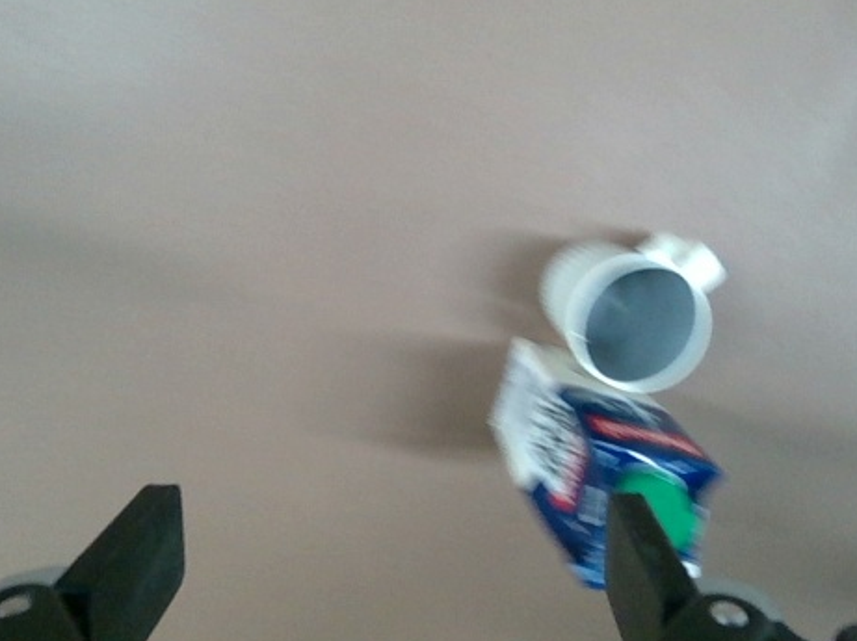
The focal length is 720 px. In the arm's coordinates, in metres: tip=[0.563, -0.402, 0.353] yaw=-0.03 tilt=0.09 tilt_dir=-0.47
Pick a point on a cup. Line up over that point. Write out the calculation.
Cup: at (631, 311)
Spot straight below the gripper: (388, 284)
Error right in the image ≈ 0.173 m
Error up in the image ≈ -0.022 m
Image right, in the arm's axes = (cos(yaw), sin(yaw)) = (cos(-0.03), sin(-0.03)) = (1.000, -0.030)
Image up, in the arm's axes = (-sin(yaw), cos(yaw)) = (0.030, 1.000)
Move = error right × image right + error up × image up = 0.173 × (1.000, -0.030) + (-0.022) × (0.030, 1.000) = (0.172, -0.027) m
Target = tip + move = (0.563, -0.402) + (0.172, -0.027) = (0.735, -0.429) m
Distance to move = √(0.172² + (-0.027)²) = 0.174 m
Lined up already (within 0.02 m)? 0.174 ≥ 0.02, so no
